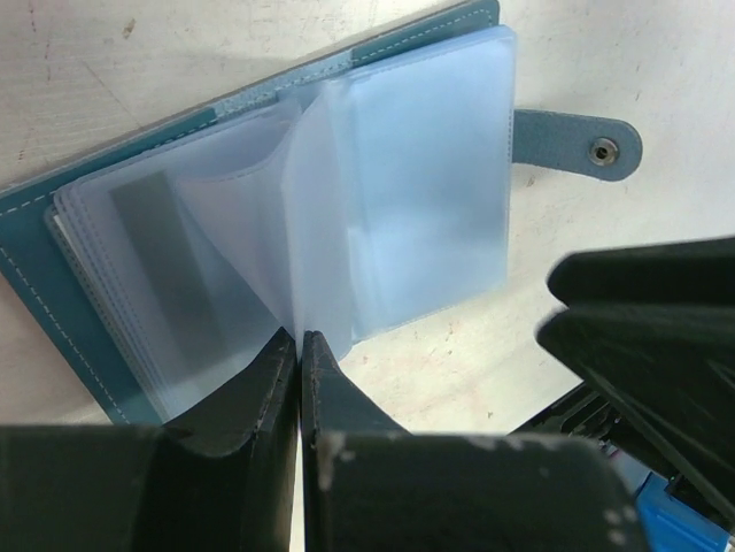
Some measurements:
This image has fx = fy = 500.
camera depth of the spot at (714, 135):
0.352 metres
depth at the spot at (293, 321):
0.137 metres
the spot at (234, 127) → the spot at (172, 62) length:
0.021 metres
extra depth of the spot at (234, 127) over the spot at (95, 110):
0.021 metres
